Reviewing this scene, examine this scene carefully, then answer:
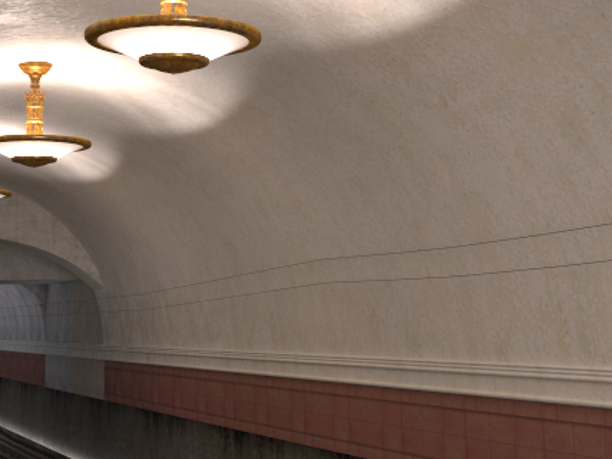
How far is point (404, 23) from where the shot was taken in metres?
8.35

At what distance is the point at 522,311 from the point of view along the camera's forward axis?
30.4 feet

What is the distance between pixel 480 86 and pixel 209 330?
8.91 m

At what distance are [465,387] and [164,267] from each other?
27.8 ft

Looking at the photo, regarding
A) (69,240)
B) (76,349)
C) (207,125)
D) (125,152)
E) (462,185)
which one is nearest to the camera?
(462,185)

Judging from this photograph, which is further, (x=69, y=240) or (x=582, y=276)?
(x=69, y=240)

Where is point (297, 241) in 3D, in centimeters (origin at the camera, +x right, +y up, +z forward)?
(-8, -12, 1303)

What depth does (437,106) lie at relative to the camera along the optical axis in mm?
9026

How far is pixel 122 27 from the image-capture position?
7082 mm

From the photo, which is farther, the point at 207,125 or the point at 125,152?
the point at 125,152

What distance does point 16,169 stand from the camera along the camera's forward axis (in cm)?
1927

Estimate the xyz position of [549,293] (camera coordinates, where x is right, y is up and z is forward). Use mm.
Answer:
(1709, -452, 8856)

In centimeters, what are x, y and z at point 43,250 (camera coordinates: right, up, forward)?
(-424, -31, 2147)

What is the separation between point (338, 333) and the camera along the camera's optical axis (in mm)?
12603

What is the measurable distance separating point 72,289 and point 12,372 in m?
7.63

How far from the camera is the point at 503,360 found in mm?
9584

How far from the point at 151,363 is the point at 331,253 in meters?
7.73

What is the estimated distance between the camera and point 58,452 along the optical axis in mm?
26568

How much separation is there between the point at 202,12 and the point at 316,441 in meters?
5.29

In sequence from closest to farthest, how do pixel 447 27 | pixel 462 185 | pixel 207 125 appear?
pixel 447 27, pixel 462 185, pixel 207 125

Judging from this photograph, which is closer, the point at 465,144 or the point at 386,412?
the point at 465,144

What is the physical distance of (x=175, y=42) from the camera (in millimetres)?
7193

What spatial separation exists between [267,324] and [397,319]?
3513mm
